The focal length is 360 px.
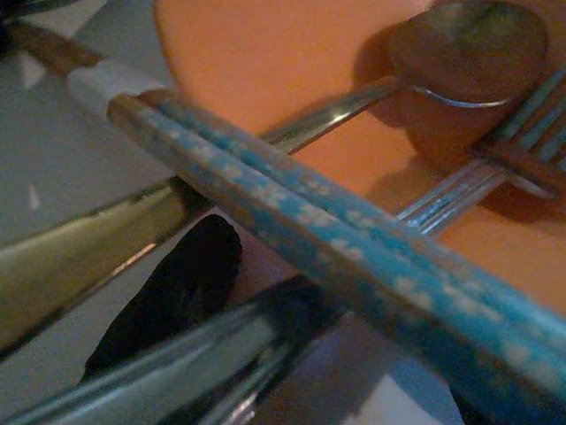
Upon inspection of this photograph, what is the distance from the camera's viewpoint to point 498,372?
0.05m

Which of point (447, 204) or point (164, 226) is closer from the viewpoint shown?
point (164, 226)

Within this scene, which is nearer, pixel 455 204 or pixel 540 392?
pixel 540 392

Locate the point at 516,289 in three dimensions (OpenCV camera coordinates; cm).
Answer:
(3.6, 1.3, 5.6)

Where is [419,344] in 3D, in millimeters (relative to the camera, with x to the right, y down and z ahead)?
(20, 21, 54)

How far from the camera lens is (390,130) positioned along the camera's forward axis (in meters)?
0.12

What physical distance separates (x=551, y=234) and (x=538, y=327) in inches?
2.64

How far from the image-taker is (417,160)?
11.8 cm

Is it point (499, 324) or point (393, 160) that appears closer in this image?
point (499, 324)

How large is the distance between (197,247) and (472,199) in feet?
0.24

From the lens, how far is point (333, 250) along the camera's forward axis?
61mm

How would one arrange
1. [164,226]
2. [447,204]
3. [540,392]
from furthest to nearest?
[447,204]
[164,226]
[540,392]

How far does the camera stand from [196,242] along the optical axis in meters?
0.08

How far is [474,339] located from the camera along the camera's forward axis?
0.05m

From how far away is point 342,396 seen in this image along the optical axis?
0.09 metres

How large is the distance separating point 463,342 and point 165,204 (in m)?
0.06

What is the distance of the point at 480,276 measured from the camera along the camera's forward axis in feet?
0.18

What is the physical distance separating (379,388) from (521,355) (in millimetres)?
49

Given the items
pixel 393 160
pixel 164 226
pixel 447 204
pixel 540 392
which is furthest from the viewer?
pixel 393 160

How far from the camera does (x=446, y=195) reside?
0.306 ft

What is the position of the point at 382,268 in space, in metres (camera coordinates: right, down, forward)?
(0.015, 0.009, 0.058)

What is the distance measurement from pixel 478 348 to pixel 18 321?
71 millimetres
